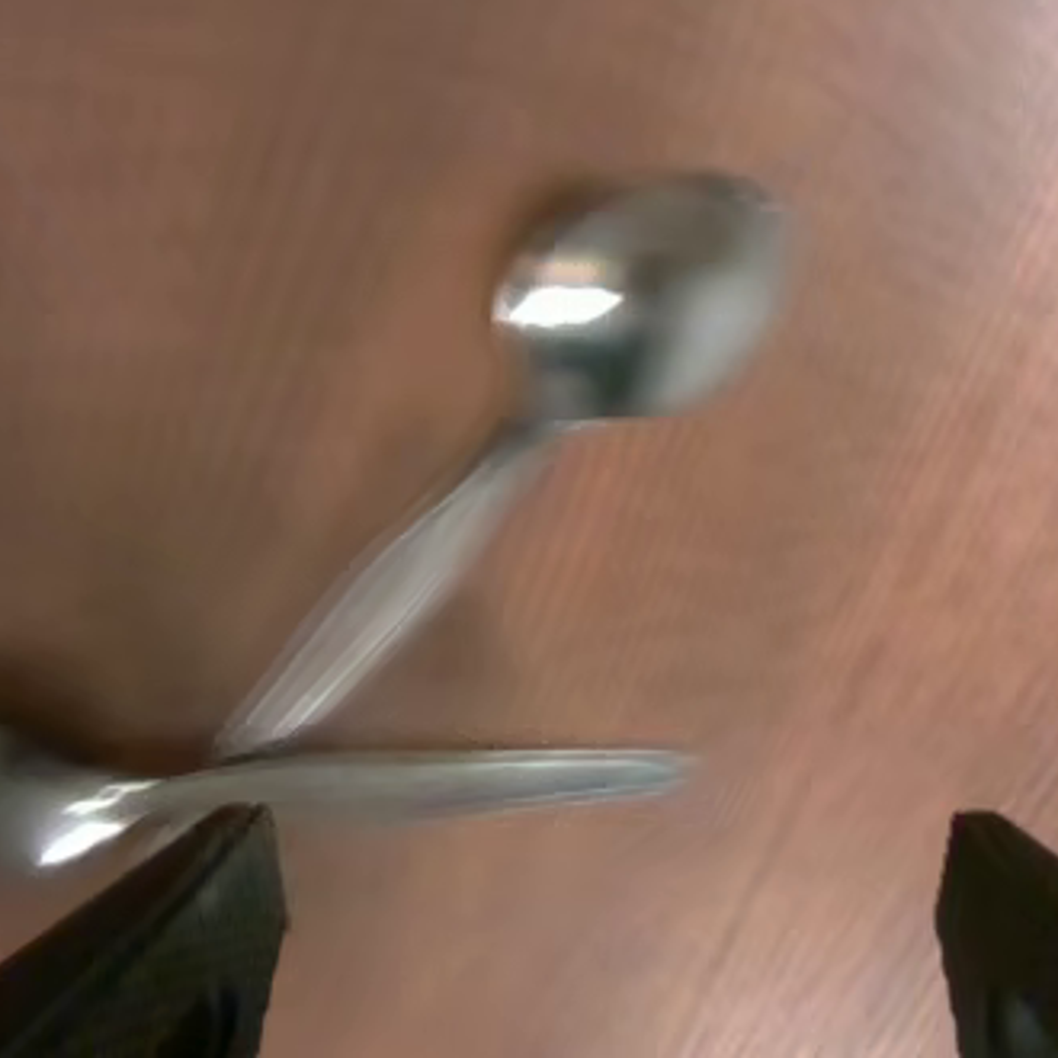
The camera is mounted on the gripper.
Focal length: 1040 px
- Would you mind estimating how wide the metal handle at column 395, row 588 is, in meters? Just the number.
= 0.012
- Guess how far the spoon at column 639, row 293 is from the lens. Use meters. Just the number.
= 0.139
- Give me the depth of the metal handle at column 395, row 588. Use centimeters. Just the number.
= 15.4
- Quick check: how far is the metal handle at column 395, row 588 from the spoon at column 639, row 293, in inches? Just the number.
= 2.2
